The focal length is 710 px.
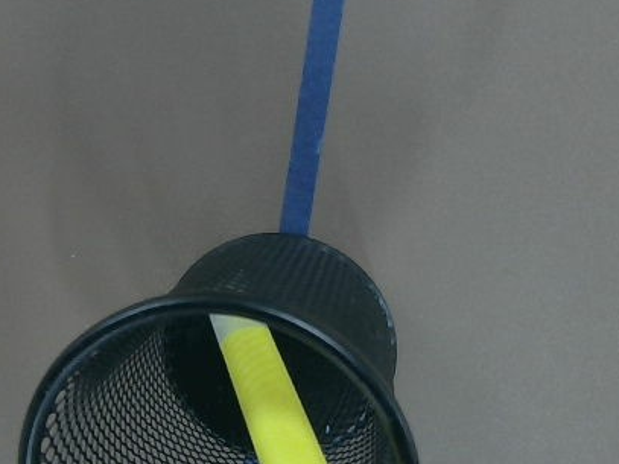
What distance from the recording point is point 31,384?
0.264 meters

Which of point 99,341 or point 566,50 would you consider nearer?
point 99,341

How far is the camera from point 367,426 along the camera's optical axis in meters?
0.243

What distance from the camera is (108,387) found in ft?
0.669

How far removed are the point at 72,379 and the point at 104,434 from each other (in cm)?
4.6

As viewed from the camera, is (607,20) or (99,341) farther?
(607,20)

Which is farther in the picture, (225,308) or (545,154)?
(545,154)

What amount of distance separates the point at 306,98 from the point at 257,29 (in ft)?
0.090

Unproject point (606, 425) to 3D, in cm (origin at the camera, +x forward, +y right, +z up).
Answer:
(24.2, 10.1, -6.6)

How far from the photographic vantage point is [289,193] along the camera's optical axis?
241mm

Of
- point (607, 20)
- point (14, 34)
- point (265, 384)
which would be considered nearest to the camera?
point (265, 384)

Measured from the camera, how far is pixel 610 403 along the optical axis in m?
0.241

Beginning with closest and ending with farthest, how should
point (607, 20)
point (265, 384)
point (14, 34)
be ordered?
point (265, 384)
point (607, 20)
point (14, 34)

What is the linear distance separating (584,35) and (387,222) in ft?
0.280

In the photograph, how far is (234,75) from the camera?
236 mm

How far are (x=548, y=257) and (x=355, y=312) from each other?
70 mm

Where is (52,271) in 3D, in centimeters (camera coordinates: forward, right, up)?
(25.5, -9.3, -1.4)

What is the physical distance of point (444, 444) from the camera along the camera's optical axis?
250 millimetres

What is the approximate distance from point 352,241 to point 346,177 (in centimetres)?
2.2

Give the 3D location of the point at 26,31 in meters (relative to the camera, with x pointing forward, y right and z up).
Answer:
(0.241, -0.097, 0.069)

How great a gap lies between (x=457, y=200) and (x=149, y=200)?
105 millimetres

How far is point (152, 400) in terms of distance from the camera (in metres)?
0.232

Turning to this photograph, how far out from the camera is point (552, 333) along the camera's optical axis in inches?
9.41
